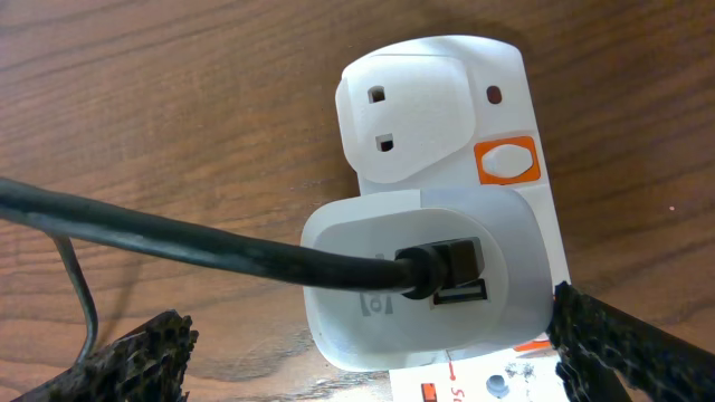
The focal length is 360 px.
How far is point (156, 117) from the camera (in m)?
0.199
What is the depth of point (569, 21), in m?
0.146
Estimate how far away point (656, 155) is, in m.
0.135
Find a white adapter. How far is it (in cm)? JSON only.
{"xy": [440, 133], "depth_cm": 12.7}
